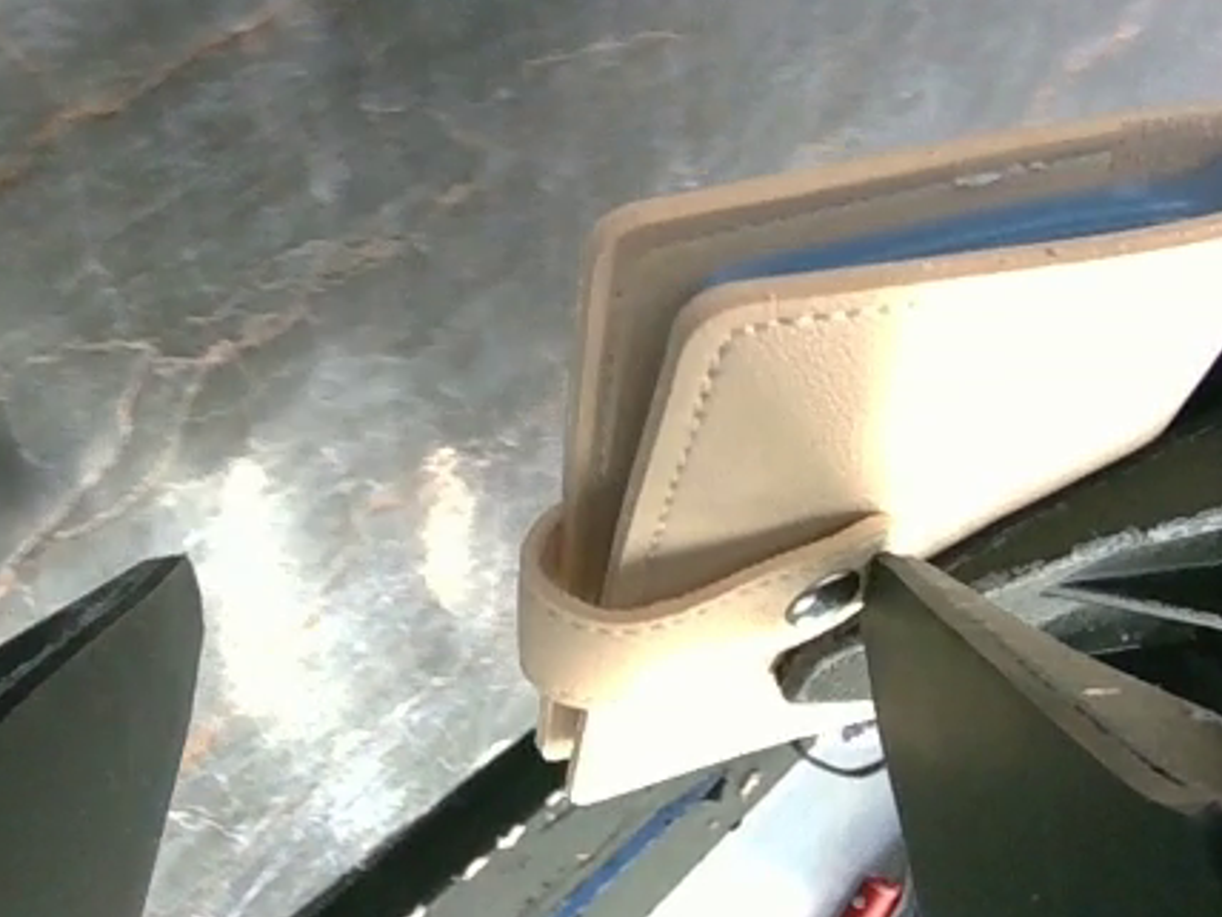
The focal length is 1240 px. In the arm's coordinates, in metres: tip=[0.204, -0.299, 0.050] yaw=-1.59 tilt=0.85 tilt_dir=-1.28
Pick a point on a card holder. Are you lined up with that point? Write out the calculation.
Card holder: at (900, 332)
Where the gripper would land if lowered vertically: (528, 583)
Gap right in the picture ≈ 0.016 m
Gap up in the picture ≈ 0.042 m
Picture right, in the arm's axes = (cos(yaw), sin(yaw)) = (cos(-1.59), sin(-1.59)) = (-0.019, -1.000)
Picture up, in the arm's axes = (-sin(yaw), cos(yaw)) = (1.000, -0.019)
Move = gap right * picture right + gap up * picture up = 0.016 * (-0.019, -1.000) + 0.042 * (1.000, -0.019) = (0.042, -0.017) m
Target = tip + move = (0.204, -0.299) + (0.042, -0.017) = (0.246, -0.316) m
Distance to move = sqrt(0.042^2 + (-0.017)^2) = 0.045 m
Lined up (within 0.02 m)? 0.045 >= 0.02, so no
